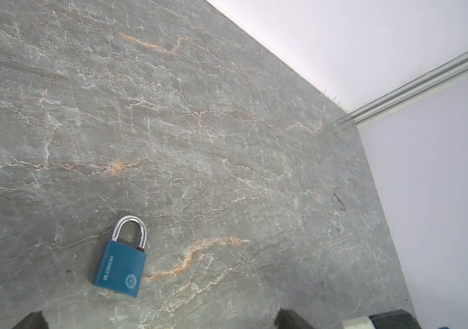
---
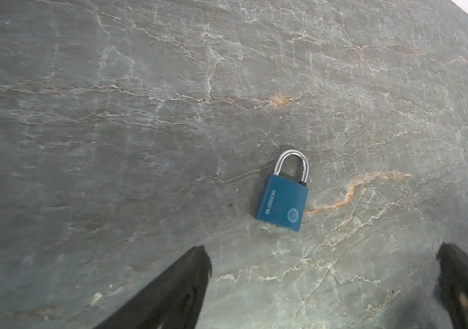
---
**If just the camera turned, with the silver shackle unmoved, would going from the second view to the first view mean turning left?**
No

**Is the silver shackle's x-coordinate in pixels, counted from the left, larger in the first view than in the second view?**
No

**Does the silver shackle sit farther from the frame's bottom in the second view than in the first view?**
Yes

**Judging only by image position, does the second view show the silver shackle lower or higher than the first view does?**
Higher

